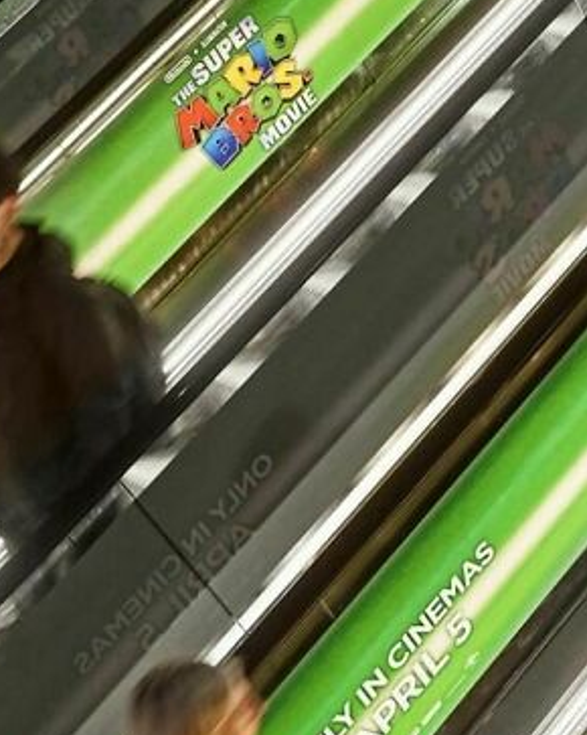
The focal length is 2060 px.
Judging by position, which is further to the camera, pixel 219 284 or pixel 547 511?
pixel 219 284

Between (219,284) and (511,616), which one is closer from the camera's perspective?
(511,616)

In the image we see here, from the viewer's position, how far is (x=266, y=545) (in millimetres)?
4220

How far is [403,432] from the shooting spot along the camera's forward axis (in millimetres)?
4349

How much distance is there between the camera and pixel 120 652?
4035 millimetres

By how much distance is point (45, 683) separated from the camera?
3982 mm

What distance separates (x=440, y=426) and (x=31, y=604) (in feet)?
2.84

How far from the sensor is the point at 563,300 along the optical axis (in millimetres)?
4030

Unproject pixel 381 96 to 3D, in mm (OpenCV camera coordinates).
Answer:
(241, -744, 5617)

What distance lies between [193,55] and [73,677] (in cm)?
191

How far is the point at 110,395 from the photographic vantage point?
399cm

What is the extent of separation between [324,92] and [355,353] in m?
1.52

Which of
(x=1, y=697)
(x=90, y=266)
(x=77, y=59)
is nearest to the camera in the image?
(x=1, y=697)

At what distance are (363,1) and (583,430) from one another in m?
2.03

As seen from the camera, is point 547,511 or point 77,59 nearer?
point 547,511

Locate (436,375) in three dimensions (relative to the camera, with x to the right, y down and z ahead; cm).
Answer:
(30, 2, 436)

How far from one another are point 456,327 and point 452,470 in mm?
516

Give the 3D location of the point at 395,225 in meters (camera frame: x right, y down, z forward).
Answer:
(0.22, -0.30, 4.35)

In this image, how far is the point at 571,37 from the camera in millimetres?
4404

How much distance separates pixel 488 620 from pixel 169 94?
1.91 meters

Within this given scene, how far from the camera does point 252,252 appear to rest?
526 cm

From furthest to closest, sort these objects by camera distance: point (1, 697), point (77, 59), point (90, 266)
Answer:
point (77, 59)
point (90, 266)
point (1, 697)

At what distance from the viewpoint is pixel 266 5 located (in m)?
5.48
